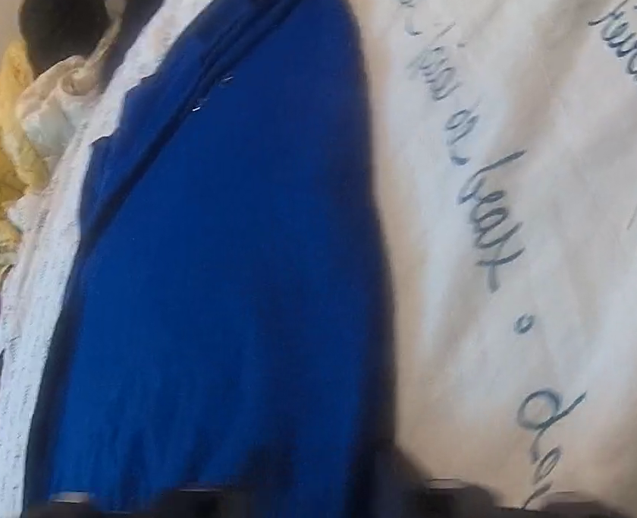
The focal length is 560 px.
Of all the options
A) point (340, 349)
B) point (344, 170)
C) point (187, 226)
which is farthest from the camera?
point (187, 226)

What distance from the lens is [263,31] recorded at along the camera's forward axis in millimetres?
364

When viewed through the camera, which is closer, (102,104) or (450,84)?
(450,84)

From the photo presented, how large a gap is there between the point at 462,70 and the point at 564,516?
0.535ft

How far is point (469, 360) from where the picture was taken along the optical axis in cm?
15.4

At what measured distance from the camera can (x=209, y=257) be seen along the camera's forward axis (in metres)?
0.299

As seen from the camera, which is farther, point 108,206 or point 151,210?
point 108,206

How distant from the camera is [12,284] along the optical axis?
93.6 cm

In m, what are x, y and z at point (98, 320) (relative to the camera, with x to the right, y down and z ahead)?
(-0.174, 0.045, 0.424)

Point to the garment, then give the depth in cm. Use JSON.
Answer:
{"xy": [219, 245], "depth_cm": 29.5}

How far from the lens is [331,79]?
0.868 feet

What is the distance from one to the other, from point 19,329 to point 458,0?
0.775 meters

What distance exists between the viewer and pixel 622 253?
12.7 centimetres

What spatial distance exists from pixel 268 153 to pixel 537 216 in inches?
6.58

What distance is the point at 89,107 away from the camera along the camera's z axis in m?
0.976

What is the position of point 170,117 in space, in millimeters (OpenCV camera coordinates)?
(-120, -117, 442)

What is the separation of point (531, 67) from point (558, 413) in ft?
0.363

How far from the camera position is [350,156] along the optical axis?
23.3cm
